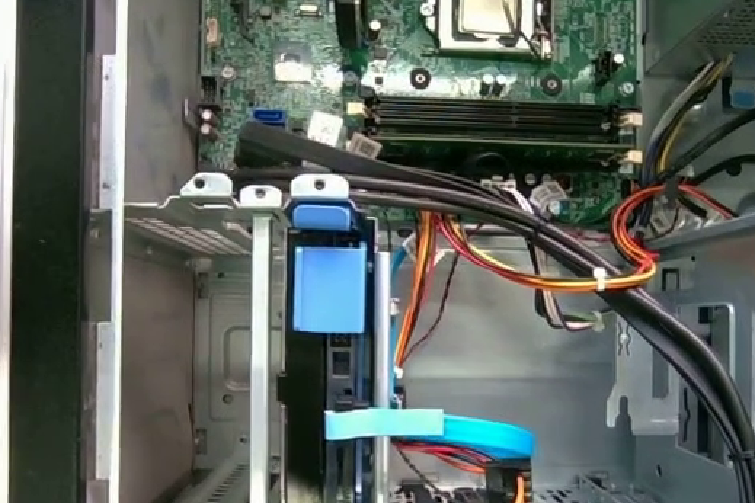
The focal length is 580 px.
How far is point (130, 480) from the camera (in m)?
0.210
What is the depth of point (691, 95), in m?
0.314
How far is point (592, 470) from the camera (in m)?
0.338
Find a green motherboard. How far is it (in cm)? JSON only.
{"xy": [274, 54], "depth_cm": 31.3}
